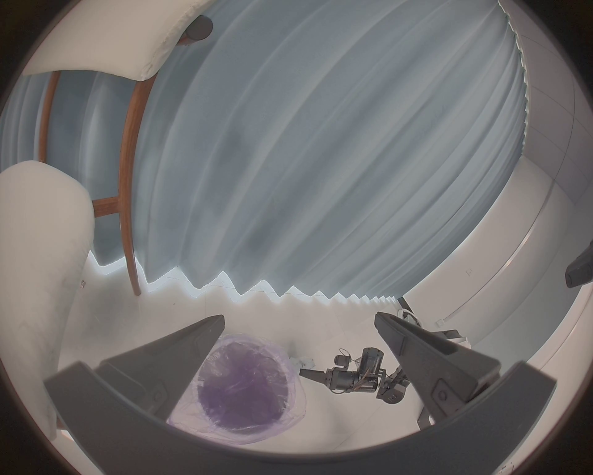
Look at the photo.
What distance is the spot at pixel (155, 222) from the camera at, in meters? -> Approximately 0.335m
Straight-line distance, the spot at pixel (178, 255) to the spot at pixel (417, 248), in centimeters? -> Approximately 135.0cm
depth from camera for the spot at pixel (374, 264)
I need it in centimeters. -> Approximately 91.7cm
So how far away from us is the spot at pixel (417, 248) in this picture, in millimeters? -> Approximately 954mm
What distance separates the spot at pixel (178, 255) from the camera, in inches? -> Approximately 19.6in
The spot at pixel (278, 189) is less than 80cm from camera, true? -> Yes
